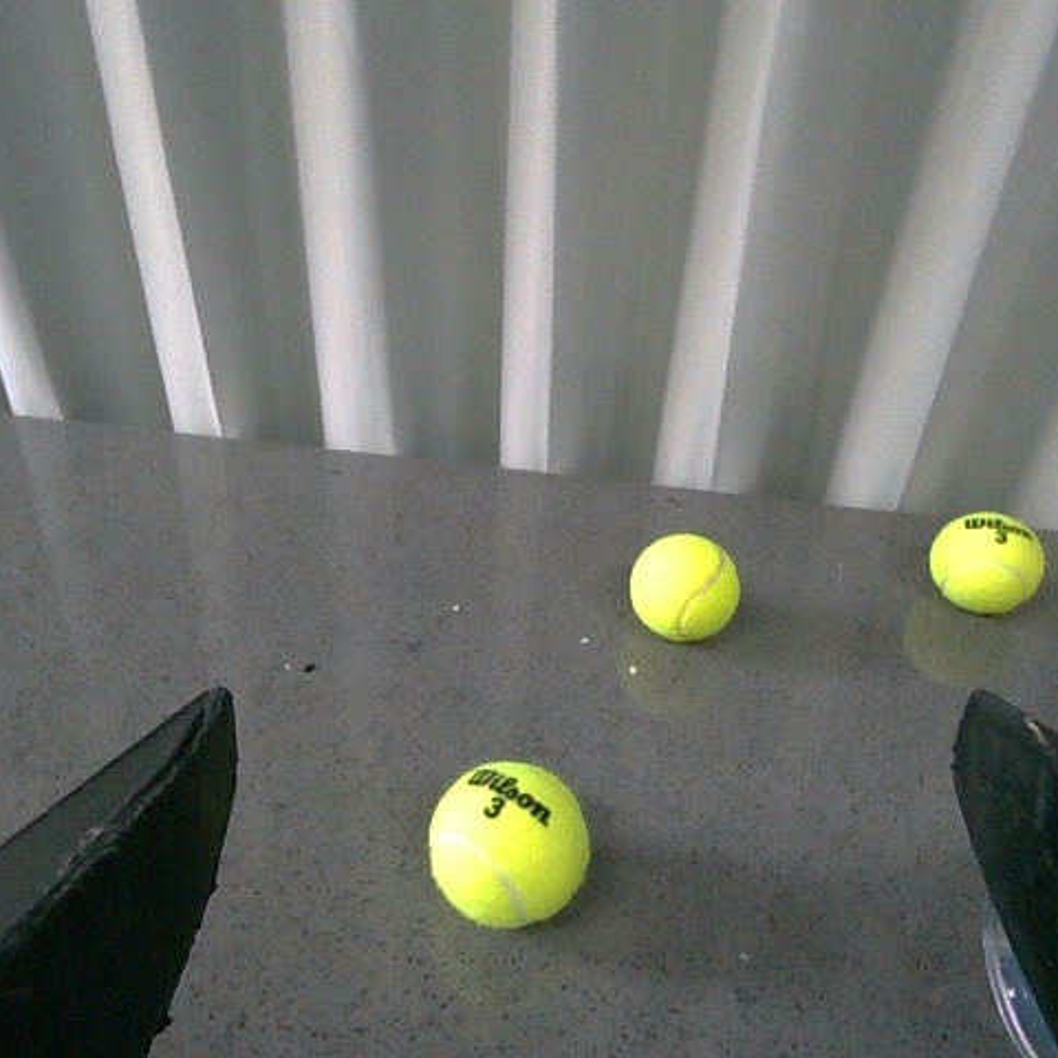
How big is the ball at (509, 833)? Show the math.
Physical size ≈ 6.5 cm
Edge pixels: (509, 763), (509, 926)
Apparent size = 926 − 763 = 163 px
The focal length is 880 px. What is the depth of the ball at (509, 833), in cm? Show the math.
Depth = focal length × physical size / apparent size = 880 × 6.5 / 163 = 35.1 cm
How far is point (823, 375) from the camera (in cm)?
67.8
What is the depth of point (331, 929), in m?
0.38
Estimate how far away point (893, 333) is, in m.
0.64
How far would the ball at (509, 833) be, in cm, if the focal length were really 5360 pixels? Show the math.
Depth = focal length × physical size / apparent size = 5360 × 6.5 / 163 = 213.7 cm
